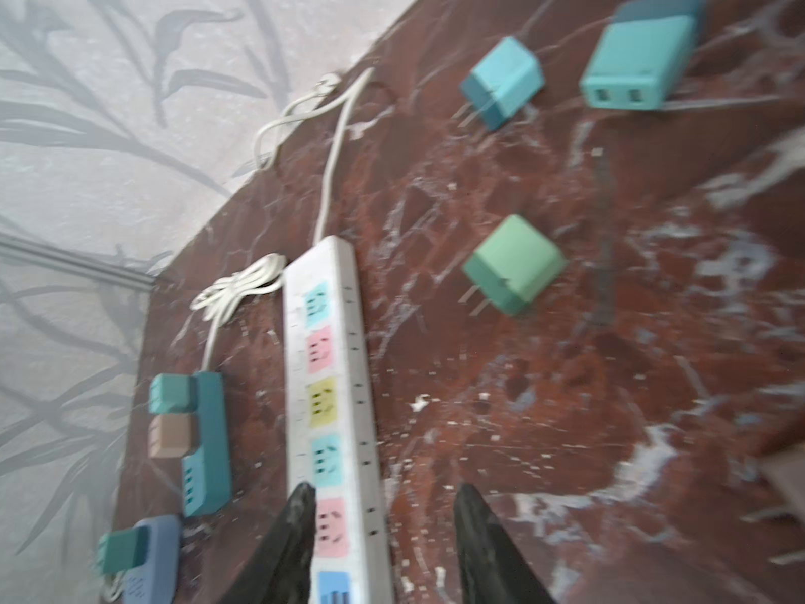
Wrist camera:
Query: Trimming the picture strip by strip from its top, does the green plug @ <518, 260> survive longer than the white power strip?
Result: No
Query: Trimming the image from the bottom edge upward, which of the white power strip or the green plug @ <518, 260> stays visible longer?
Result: The green plug
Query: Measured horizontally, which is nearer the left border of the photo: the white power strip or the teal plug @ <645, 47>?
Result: The white power strip
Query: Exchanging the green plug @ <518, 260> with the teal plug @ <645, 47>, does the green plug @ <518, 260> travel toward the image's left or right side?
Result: Right
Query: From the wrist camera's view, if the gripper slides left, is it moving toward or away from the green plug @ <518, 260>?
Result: Away from
